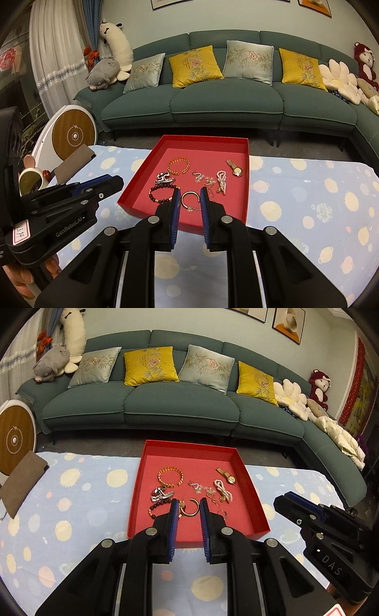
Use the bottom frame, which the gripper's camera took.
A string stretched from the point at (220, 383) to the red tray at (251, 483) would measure one hundred two centimetres.
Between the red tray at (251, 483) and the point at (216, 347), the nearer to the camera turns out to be the red tray at (251, 483).
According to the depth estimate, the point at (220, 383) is one hundred two centimetres from the camera.
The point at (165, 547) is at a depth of seven centimetres.
